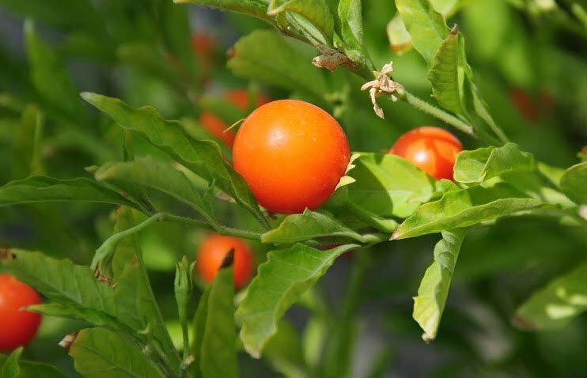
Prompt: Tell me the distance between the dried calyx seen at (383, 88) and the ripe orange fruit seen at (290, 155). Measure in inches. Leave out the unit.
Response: 0.6

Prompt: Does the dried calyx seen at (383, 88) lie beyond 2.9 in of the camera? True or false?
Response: True

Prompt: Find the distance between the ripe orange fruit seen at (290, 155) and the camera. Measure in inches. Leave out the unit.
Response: 6.4

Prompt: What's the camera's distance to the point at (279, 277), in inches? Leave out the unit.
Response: 6.2

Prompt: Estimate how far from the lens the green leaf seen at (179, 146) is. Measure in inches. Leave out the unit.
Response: 6.5

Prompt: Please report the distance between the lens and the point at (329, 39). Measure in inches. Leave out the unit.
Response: 6.4

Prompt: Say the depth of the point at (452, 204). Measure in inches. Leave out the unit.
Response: 6.5

